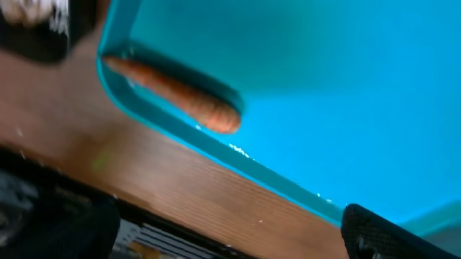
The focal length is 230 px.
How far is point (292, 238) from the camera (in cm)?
35.6
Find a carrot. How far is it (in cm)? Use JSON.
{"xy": [215, 114], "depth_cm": 20.0}
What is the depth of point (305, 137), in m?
0.233
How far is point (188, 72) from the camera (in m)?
0.202
